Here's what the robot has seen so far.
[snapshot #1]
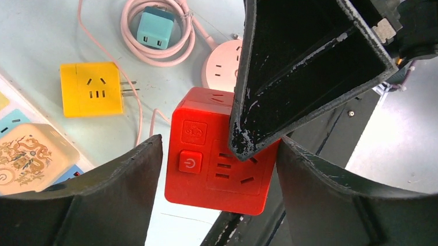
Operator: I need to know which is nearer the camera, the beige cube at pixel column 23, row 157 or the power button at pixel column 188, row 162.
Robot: The power button.
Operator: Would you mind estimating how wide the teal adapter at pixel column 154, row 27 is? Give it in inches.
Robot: Roughly 1.6 in.
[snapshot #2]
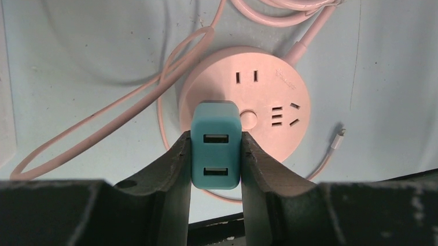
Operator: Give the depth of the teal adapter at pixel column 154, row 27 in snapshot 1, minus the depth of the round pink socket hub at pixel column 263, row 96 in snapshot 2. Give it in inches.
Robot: 5.7 in.
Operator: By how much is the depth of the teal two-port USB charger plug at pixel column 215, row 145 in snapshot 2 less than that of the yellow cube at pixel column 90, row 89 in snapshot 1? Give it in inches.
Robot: 5.8 in.
